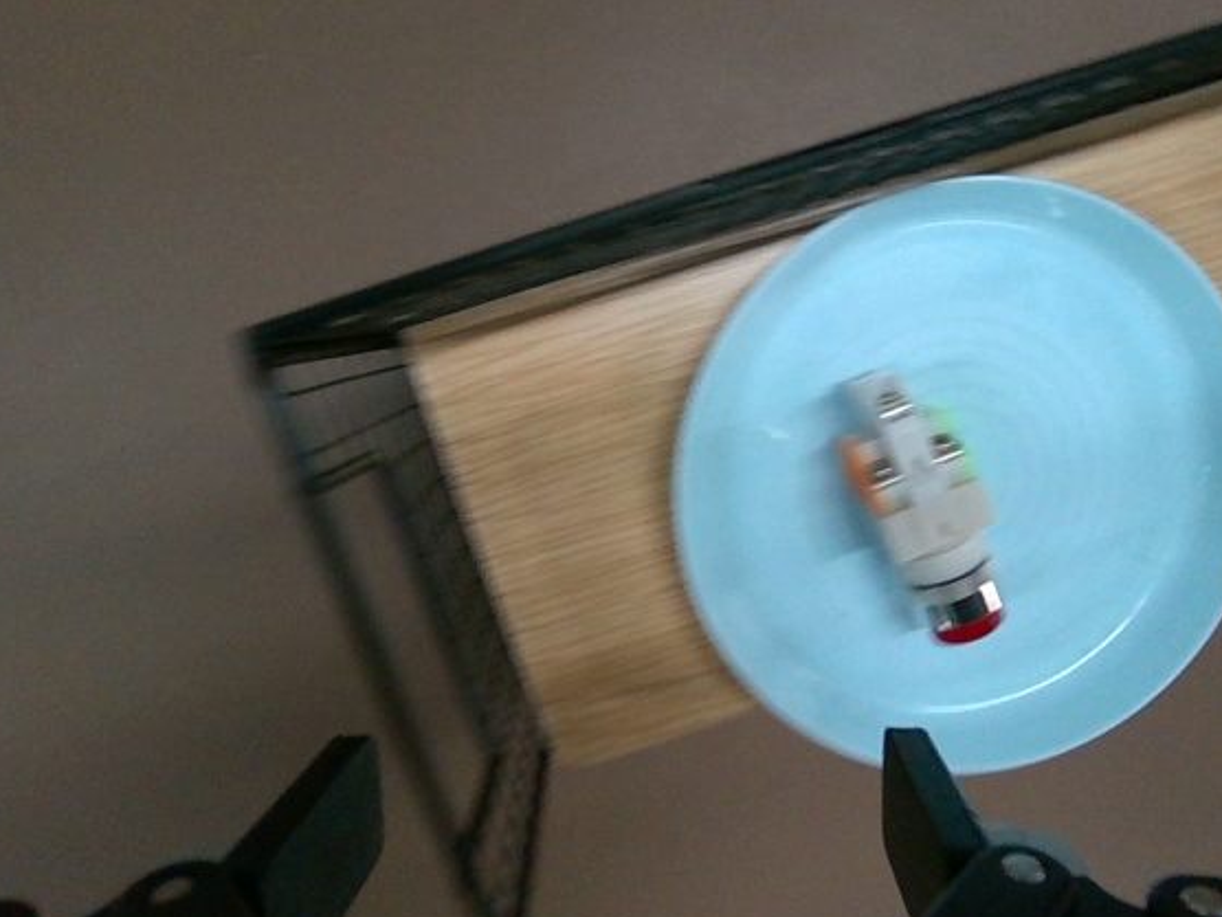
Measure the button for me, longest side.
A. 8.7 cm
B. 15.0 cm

A

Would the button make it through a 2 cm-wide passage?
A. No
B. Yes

A

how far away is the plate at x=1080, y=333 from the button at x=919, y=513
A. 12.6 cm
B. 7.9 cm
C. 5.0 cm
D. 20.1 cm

B

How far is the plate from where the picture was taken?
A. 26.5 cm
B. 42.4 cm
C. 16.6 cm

A

